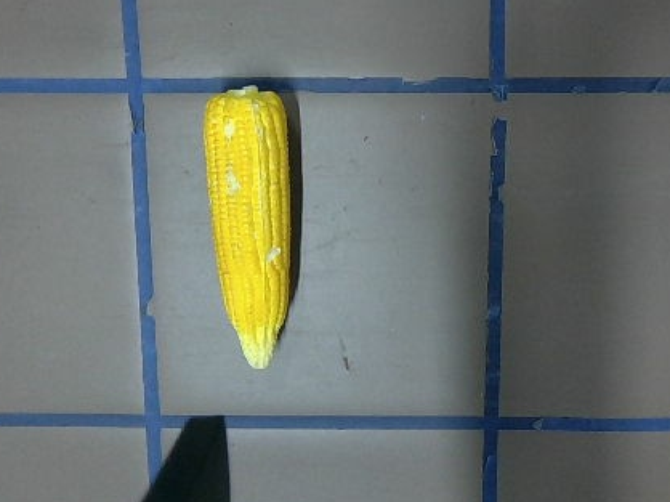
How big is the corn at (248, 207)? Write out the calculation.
Physical span: about 16.0 cm
Opposite edges: (242, 89), (257, 367)
Span in the image = sqrt((257 - 242)^2 + (367 - 89)^2) = 278 px
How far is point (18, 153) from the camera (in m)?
0.432
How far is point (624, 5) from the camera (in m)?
0.410
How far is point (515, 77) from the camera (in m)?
0.420
